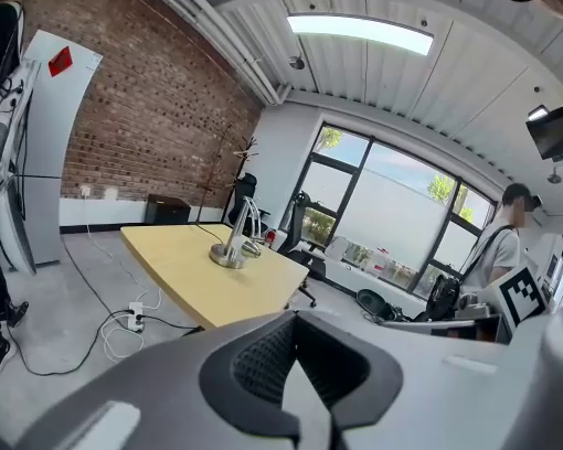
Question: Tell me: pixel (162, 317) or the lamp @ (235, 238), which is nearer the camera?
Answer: Should be the lamp @ (235, 238).

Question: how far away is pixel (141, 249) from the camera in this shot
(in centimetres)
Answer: Approximately 43.1 cm.

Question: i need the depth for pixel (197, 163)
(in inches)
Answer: The depth is 89.7 in.

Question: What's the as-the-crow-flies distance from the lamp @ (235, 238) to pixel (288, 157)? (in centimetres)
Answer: I get 250.2 cm.

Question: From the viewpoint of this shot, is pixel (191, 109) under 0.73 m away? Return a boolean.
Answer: False

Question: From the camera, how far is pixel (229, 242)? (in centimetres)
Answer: 59.2 cm, roughly.

